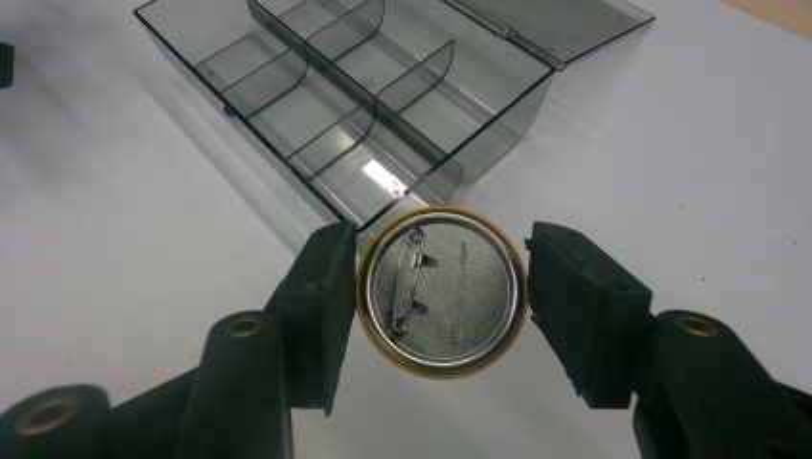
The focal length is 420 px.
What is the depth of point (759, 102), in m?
0.235
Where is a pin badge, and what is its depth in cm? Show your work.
Pixel: (441, 287)
Edge pixels: (441, 207), (441, 377)
Apparent size = 377 − 207 = 170 px
True size ≈ 4.0 cm
Distance = focal length × true size / apparent size = 420 × 4.0 / 170 = 9.9 cm
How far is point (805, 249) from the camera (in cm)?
19.5
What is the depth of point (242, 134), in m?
0.234
